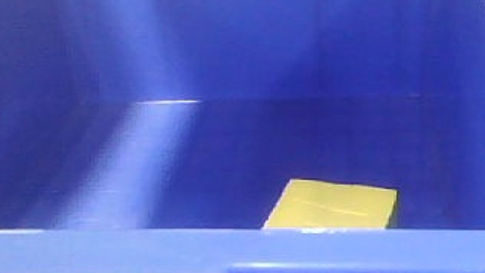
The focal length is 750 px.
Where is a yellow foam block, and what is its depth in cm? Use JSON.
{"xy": [331, 203], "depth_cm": 40.3}
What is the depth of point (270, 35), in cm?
64.3
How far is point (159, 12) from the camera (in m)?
0.639
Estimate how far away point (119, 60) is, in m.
0.659
